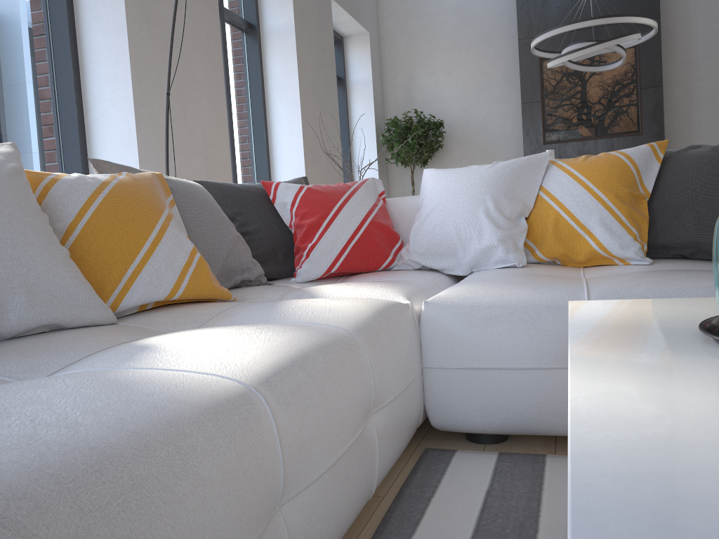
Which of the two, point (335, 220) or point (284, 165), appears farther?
point (284, 165)

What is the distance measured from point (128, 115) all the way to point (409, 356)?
260cm

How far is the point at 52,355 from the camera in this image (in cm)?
107

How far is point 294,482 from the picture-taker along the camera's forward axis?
0.87 meters

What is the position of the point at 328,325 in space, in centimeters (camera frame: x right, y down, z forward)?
(-6, 11, 124)

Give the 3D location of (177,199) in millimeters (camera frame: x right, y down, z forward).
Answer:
(-551, -212, 1889)

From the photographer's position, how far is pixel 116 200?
61.0 inches

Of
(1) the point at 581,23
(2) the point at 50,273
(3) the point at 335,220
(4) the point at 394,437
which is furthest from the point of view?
(1) the point at 581,23

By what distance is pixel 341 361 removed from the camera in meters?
1.09

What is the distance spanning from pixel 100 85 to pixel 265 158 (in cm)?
226

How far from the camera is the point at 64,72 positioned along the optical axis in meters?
3.46

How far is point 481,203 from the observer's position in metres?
2.17

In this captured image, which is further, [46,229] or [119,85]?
[119,85]

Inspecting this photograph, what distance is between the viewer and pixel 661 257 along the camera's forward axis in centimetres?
201

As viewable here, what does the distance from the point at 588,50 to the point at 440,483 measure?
14.7ft

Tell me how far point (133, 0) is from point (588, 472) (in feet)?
12.2

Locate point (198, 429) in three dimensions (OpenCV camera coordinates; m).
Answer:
(-0.18, 0.18, 0.69)

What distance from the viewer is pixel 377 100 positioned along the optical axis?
7.85 m

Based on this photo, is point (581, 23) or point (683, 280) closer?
point (683, 280)

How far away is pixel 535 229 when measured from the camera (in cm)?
214

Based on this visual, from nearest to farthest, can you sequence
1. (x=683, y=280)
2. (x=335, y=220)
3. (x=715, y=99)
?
(x=683, y=280), (x=335, y=220), (x=715, y=99)

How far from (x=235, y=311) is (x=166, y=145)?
1.65 metres

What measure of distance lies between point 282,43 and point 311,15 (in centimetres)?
56
